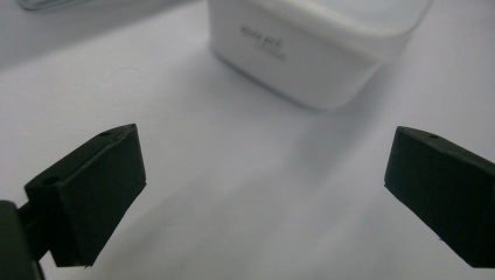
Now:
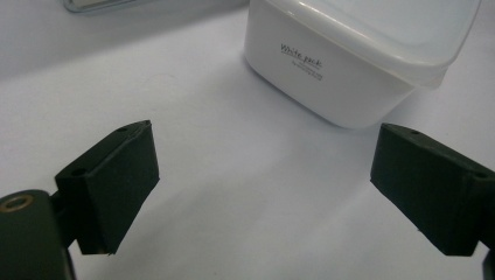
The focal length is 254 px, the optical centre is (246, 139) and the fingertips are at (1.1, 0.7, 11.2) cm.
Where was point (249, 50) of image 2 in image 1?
[212, 37]
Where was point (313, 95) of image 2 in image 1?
[280, 78]
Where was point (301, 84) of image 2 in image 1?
[267, 68]
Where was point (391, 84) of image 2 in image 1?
[357, 58]
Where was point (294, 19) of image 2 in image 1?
out of view
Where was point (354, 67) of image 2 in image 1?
[315, 42]
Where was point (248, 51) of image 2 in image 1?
[211, 39]
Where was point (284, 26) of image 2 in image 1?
[238, 6]
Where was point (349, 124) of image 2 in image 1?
[322, 105]
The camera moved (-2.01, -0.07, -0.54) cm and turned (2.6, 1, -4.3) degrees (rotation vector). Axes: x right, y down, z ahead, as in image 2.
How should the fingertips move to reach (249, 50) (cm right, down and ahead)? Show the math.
Same point in image 1: (212, 37)
Lens distortion: small
With the camera's turn undone = (212, 37) rotated by (-2.6, -1, 4.3) degrees = (215, 48)
Disparity in x = 215 − 249 = -34 px
Pixels from centre = 215 − 246 = -31 px
Depth = (focal length × move right − pixels from centre × move ahead) / disparity = (254 × (-2.01) − (-31) × (-0.54)) / (-34) = (-510.54 − 16.74) / (-34) = -527.28 / (-34) = 15.5 cm
Right of the camera = (x − centre x) × depth / focal length = (249 − 246) × 15.5 / 254 = 0.2 cm
Down from the camera = (y − centre y) × depth / focal length = (50 − 139) × 15.5 / 254 = -5.4 cm
Offset = (right, down, depth) − fingertips = (0.2, -5.4, 15.5) − (1.1, 0.7, 11.2) = (-0.9, -6.1, 4.3) cm
Between the fingers? no
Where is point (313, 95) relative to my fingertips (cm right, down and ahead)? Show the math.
Same point in image 1: (280, 78)
Lens distortion: small
With the camera's turn undone = (280, 78) rotated by (-2.6, -1, 4.3) degrees = (279, 93)
Disparity in x = 279 − 313 = -34 px
Pixels from centre = 279 − 246 = 33 px
Depth = (focal length × move right − pixels from centre × move ahead) / disparity = (254 × (-2.01) − 33 × (-0.54)) / (-34) = (-510.54 − (-17.82)) / (-34) = -492.72 / (-34) = 14.5 cm
Right of the camera = (x − centre x) × depth / focal length = (313 − 246) × 14.5 / 254 = 3.8 cm
Down from the camera = (y − centre y) × depth / focal length = (95 − 139) × 14.5 / 254 = -2.5 cm
Offset = (right, down, depth) − fingertips = (3.8, -2.5, 14.5) − (1.1, 0.7, 11.2) = (2.7, -3.2, 3.3) cm
Between the fingers? no
